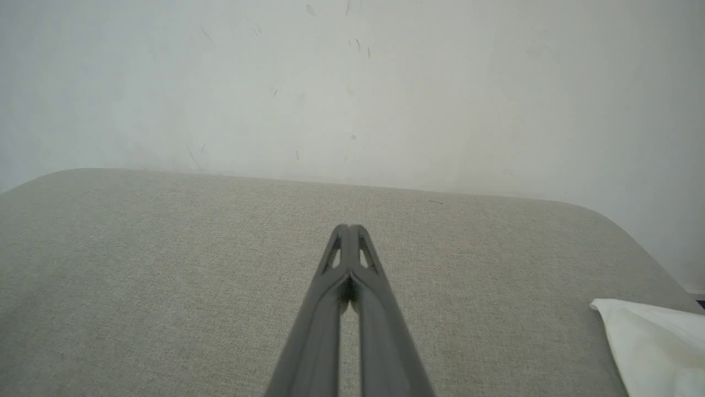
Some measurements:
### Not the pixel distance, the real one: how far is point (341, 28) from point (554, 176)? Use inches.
19.6 inches.

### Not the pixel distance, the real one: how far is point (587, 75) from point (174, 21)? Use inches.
29.2 inches.

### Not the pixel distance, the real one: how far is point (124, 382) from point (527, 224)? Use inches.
18.3 inches.

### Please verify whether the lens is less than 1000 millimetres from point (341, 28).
Yep.

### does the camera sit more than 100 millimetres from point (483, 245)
Yep.

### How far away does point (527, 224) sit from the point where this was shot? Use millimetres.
376 millimetres.

